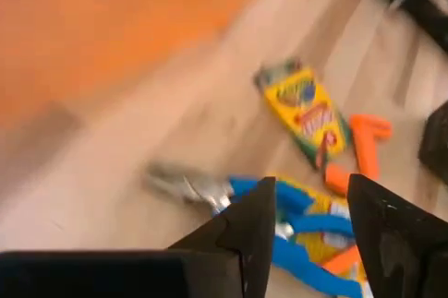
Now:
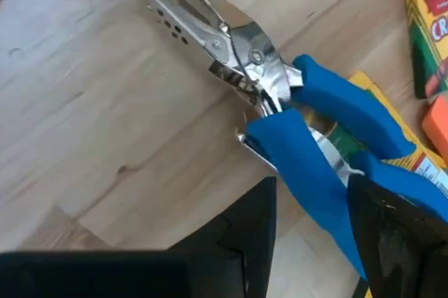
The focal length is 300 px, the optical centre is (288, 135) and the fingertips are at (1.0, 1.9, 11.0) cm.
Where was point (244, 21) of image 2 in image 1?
[194, 173]
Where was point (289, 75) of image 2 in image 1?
[224, 188]
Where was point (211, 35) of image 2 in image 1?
[181, 186]
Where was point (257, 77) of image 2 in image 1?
[208, 196]
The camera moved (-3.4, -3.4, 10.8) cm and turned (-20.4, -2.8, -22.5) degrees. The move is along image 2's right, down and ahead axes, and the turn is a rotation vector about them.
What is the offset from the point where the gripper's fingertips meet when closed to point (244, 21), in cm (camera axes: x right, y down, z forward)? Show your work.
Match in image 1: (194, 173)
Lens distortion: small
With the camera's turn undone = (194, 173) rotated by (20.4, 2.8, 22.5) degrees = (220, 30)
Disparity in x = 220 - 244 = -24 px
Pixels from centre = 220 - 288 = -68 px
Depth = (focal length * move right - pixels from centre * move ahead) / disparity = (300 * (-3.4) - (-68) * 10.8) / (-24) = (-1020 - (-734.4)) / (-24) = -285.6 / (-24) = 11.9 cm
Right of the camera = (x - centre x) * depth / focal length = (244 - 288) * 11.9 / 300 = -1.7 cm
Down from the camera = (y - centre y) * depth / focal length = (21 - 135) * 11.9 / 300 = -4.5 cm
Offset = (right, down, depth) - fingertips = (-1.7, -4.5, 11.9) - (1.0, 1.9, 11.0) = (-2.7, -6.4, 0.9) cm
Between the fingers? no
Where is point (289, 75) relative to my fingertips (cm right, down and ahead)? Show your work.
Match in image 1: (224, 188)
Lens distortion: small
With the camera's turn undone = (224, 188) rotated by (20.4, 2.8, 22.5) degrees = (244, 57)
Disparity in x = 244 - 289 = -45 px
Pixels from centre = 244 - 288 = -44 px
Depth = (focal length * move right - pixels from centre * move ahead) / disparity = (300 * (-3.4) - (-44) * 10.8) / (-45) = (-1020 - (-475.2)) / (-45) = -544.8 / (-45) = 12.1 cm
Right of the camera = (x - centre x) * depth / focal length = (289 - 288) * 12.1 / 300 = 0.0 cm
Down from the camera = (y - centre y) * depth / focal length = (75 - 135) * 12.1 / 300 = -2.4 cm
Offset = (right, down, depth) - fingertips = (0.0, -2.4, 12.1) - (1.0, 1.9, 11.0) = (-1.0, -4.3, 1.1) cm
Between the fingers? no
